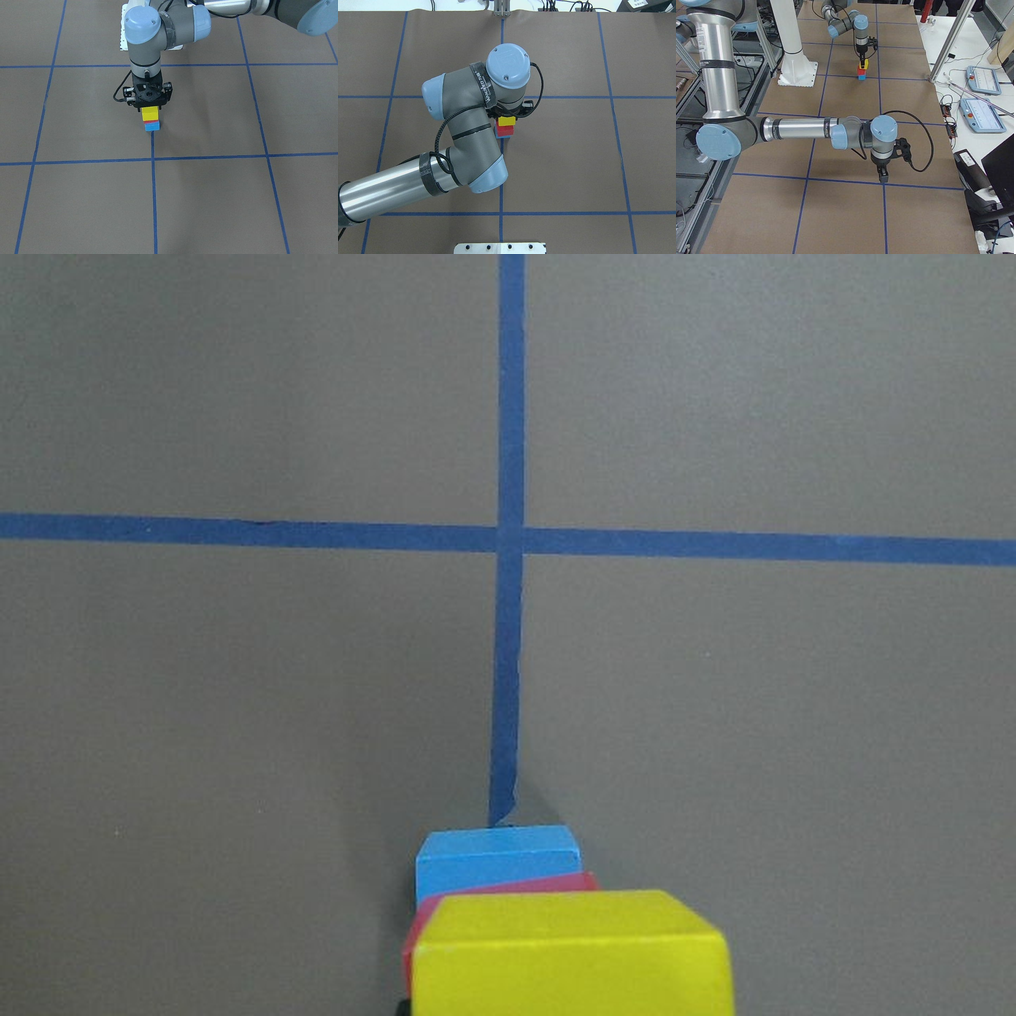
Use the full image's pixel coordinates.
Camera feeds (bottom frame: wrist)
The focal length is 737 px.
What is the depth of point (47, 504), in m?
0.279
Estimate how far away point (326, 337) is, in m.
0.284
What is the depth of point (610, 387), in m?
0.283
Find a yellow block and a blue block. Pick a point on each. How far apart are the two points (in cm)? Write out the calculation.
Yellow block: pixel (571, 953), depth ≈ 13.8 cm
Blue block: pixel (495, 861), depth ≈ 22.0 cm
Offset across the image ≈ 1.8 cm
Depth offset = 22.0 - 13.8 = 8.2 cm
Distance = √(offset across the image² + depth offset²) = √(1.8² + 8.2²) = 8.4 cm
